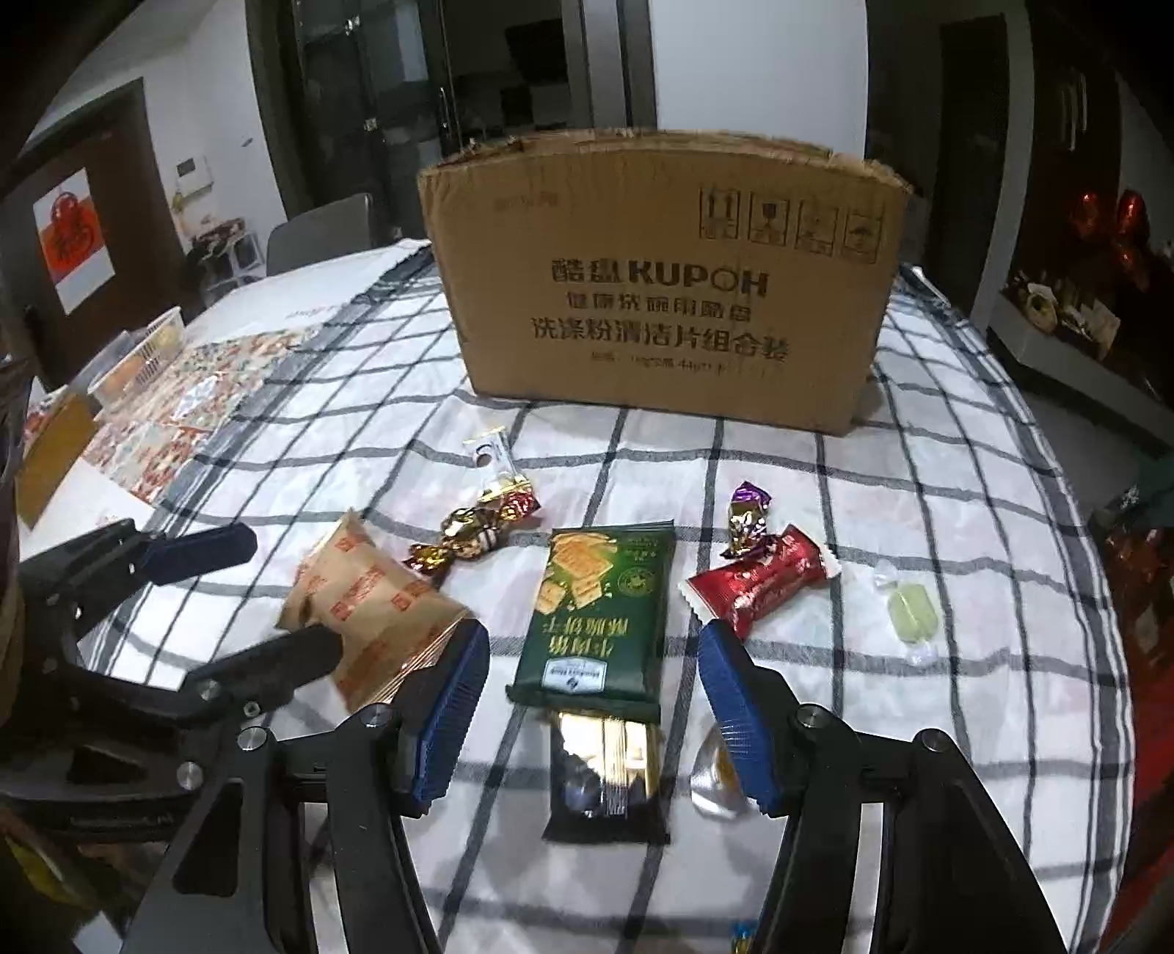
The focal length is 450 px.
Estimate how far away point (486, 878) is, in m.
0.113
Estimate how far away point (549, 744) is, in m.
0.147
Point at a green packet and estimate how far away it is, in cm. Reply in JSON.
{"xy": [593, 654], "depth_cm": 14.5}
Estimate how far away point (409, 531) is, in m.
0.215
